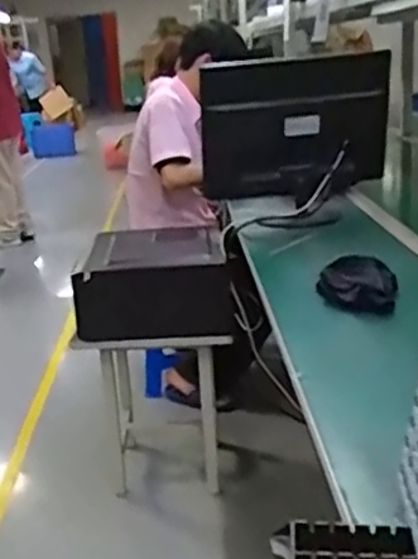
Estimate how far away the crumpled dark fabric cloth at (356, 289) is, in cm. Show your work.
Edges: (315, 285), (398, 285)
Physical size: about 12.7 cm
Apparent size = 398 - 315 = 83 px
Focal length: about 730 px
Distance = focal length * physical size / apparent size = 730 * 12.7 / 83 = 111.7 cm
